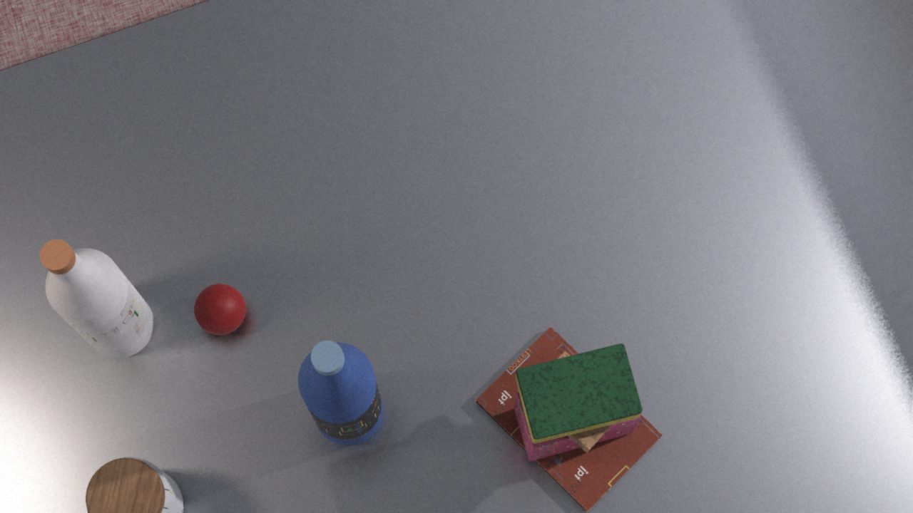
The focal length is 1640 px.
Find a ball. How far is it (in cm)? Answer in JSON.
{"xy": [220, 309], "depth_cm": 178.0}
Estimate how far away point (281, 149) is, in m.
1.886
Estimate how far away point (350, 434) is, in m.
1.725
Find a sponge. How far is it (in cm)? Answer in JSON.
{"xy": [578, 393], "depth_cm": 163.8}
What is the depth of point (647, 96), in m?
1.901
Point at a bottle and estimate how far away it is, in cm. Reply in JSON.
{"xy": [96, 299], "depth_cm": 162.7}
